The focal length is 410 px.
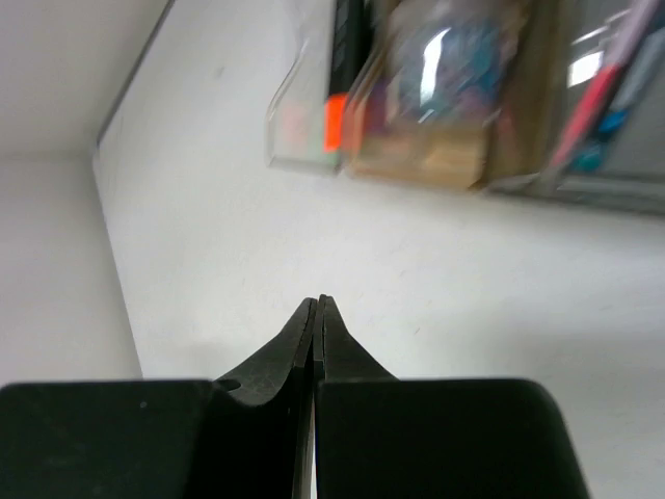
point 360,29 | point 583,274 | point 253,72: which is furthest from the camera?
point 253,72

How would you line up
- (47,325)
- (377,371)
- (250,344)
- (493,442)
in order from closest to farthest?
(493,442)
(377,371)
(250,344)
(47,325)

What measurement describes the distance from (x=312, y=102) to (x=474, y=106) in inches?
6.87

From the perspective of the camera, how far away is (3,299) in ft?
2.304

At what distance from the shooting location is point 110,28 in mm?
516

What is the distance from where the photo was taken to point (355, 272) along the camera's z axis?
323 millimetres

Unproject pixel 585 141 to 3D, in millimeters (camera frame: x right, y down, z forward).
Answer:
(118, -52, 192)

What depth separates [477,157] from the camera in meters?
0.174

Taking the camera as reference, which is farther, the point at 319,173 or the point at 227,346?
the point at 227,346

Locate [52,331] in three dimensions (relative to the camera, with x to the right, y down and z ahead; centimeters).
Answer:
(-51.0, 14.2, 73.4)

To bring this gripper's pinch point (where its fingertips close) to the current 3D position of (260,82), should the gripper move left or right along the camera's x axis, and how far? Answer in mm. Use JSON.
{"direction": "left", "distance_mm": 63}

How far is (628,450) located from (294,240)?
0.896 feet

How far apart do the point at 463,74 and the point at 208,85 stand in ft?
1.108

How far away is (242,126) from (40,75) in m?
0.371

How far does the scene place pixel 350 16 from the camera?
250 millimetres

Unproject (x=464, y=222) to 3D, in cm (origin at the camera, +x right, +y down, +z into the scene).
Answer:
(7.9, -1.8, 24.9)

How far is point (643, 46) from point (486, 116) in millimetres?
70

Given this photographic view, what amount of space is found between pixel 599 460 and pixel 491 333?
8.2cm

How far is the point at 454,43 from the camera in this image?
0.599ft

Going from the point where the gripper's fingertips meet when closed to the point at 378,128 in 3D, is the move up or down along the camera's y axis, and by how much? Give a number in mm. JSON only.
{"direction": "up", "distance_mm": 85}

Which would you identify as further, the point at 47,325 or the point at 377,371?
the point at 47,325

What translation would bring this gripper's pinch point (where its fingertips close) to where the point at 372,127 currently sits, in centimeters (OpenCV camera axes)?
(2.5, -8.6, 6.9)

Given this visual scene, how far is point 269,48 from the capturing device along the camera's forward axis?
358 millimetres

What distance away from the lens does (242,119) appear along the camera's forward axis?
40.3 cm

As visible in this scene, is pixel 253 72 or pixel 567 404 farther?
pixel 253 72

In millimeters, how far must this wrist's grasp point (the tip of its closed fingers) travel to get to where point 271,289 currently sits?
268

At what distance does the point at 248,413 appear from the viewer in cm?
4.3
